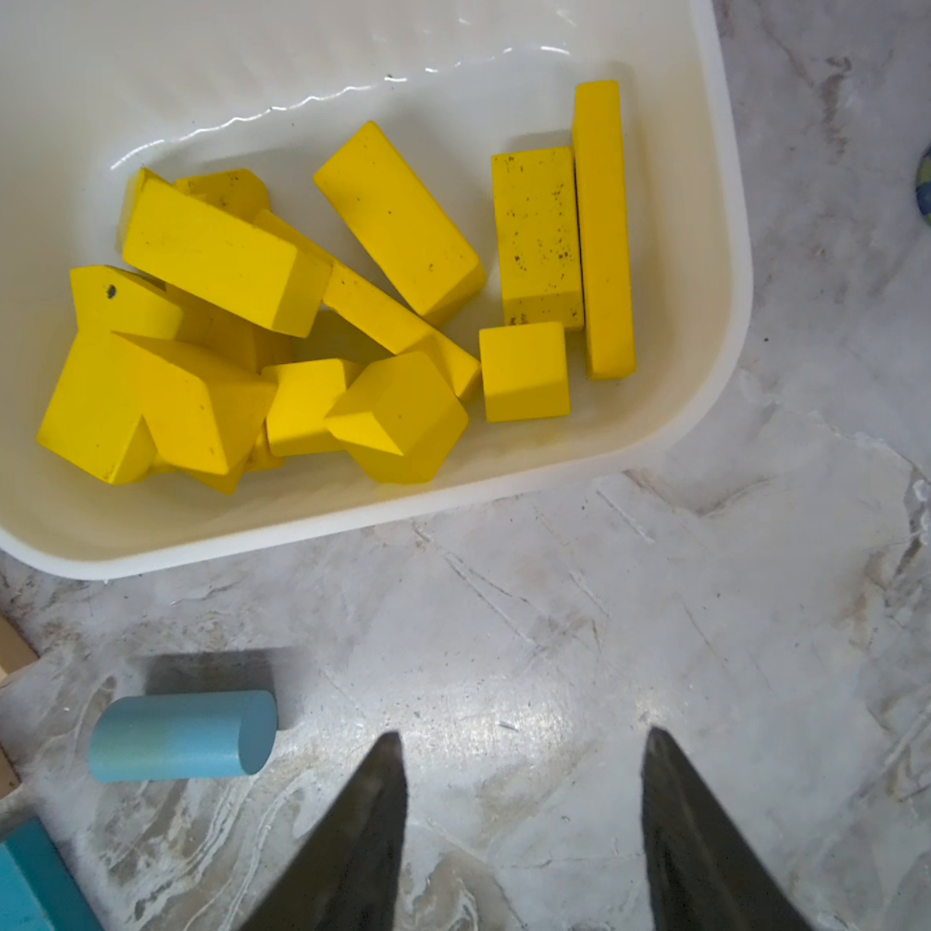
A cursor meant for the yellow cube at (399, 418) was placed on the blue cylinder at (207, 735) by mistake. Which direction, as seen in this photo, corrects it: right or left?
Right

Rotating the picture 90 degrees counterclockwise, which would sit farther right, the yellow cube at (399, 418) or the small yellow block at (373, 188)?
The yellow cube

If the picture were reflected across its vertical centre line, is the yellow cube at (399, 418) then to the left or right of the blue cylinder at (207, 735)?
Left

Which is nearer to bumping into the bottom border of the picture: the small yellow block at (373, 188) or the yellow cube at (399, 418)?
The yellow cube

